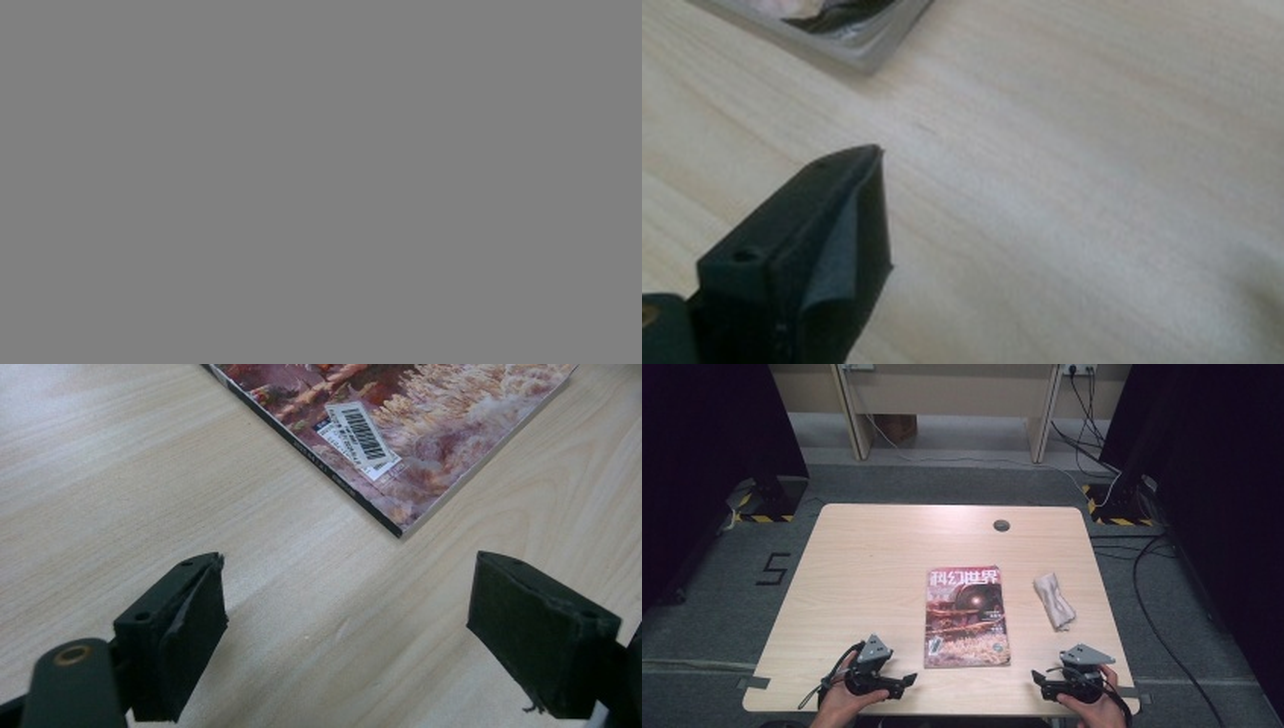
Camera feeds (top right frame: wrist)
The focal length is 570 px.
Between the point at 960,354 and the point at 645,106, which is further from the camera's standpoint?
the point at 645,106

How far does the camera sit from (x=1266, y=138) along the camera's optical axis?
124 mm

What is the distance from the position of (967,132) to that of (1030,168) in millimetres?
18

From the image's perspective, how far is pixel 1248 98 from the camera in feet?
0.42

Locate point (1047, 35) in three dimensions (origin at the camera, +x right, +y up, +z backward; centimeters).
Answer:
(2.2, 3.8, -14.5)

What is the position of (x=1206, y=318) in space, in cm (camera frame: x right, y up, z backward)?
(4.9, -2.8, -11.2)

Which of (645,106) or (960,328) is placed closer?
(960,328)

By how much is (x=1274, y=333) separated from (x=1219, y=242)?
0.02 meters

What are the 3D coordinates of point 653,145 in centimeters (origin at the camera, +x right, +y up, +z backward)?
(-7.4, 0.9, -15.1)

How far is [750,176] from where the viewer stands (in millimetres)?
142

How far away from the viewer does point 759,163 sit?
0.468 feet

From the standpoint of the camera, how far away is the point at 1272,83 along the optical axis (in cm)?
12.9

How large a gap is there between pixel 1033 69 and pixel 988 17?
0.02m

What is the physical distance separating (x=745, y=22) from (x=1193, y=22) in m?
0.12

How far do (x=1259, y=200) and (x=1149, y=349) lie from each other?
41 mm

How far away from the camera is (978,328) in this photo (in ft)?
0.38

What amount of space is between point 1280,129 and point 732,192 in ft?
0.42

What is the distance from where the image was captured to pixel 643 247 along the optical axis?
0.14 metres

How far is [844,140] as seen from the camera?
0.465ft

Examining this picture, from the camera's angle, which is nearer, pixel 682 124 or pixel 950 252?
pixel 950 252

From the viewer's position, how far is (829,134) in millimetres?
142
